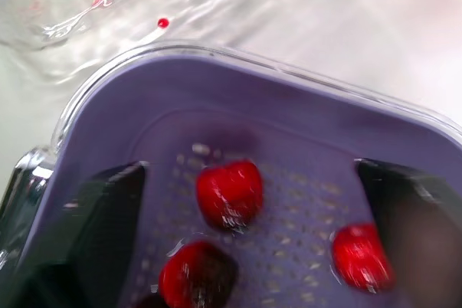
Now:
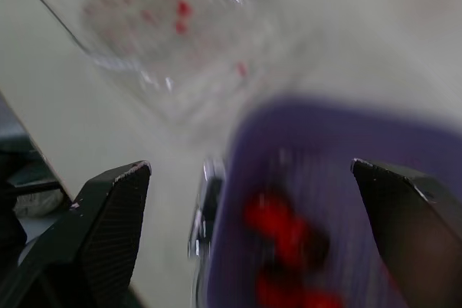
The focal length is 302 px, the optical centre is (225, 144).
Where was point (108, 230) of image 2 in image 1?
on the gripper
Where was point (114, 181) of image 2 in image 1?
on the gripper
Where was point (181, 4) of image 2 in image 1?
out of view
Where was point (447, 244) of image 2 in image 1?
on the gripper
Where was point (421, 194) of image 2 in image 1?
on the gripper
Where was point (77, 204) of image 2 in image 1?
on the gripper
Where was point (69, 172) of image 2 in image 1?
out of view
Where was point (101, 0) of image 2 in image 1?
out of view
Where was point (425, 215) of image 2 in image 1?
on the gripper
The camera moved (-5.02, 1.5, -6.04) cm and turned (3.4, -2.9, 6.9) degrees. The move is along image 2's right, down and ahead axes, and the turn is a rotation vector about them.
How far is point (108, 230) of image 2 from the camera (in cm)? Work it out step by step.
In image 1: it moves with the camera, so can't triangulate
Depth ≈ 6.6 cm
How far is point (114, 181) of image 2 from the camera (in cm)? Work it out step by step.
In image 1: it moves with the camera, so can't triangulate
Depth ≈ 7.4 cm
